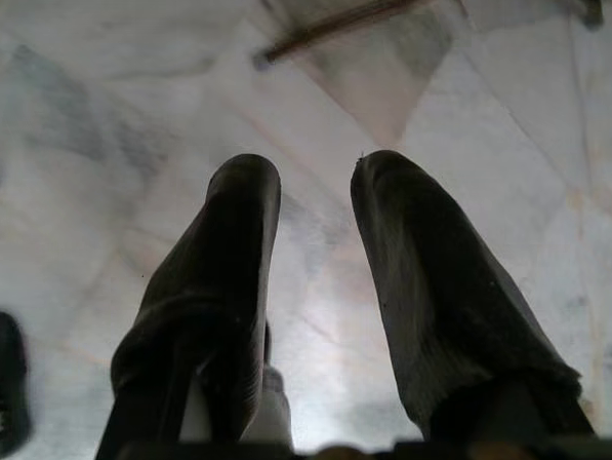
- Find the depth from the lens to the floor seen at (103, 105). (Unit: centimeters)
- 64.4 cm.
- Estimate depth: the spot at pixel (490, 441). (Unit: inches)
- About 3.2 in from the camera.
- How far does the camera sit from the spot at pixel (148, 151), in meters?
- I'd estimate 0.651 m.
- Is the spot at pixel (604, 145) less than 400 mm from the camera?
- no
